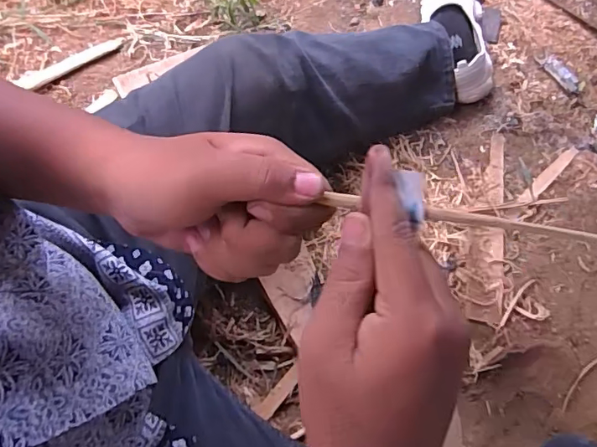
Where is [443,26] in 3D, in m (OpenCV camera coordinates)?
(0.248, -0.337, 0.778)

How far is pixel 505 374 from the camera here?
73.4cm

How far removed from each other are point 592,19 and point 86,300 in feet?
3.392

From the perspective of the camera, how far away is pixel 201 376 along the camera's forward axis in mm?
525

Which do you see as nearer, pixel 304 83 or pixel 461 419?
pixel 304 83

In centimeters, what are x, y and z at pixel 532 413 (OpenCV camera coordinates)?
(34.0, 26.7, 74.5)

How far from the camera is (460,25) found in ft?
2.592

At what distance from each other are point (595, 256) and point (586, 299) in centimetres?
7.1

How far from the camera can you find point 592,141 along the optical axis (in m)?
0.851

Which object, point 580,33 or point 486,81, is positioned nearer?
point 486,81

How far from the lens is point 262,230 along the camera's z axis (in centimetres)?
25.7

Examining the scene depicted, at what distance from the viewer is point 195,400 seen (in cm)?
49.6

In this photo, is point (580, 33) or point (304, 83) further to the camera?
point (580, 33)

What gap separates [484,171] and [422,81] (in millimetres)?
190

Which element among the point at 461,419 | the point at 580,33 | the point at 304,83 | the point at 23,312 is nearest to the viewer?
the point at 23,312

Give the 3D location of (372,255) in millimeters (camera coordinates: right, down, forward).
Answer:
(36, 13, 236)

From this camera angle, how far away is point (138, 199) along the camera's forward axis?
10.37 inches

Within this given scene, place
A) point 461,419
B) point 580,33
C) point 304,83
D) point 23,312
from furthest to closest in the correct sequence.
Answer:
point 580,33 > point 461,419 > point 304,83 > point 23,312

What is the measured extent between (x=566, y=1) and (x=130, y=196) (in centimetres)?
103.9

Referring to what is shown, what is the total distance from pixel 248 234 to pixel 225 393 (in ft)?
1.066

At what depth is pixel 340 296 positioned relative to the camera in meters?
0.238

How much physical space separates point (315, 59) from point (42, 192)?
0.423 meters

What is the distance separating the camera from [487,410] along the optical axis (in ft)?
2.432
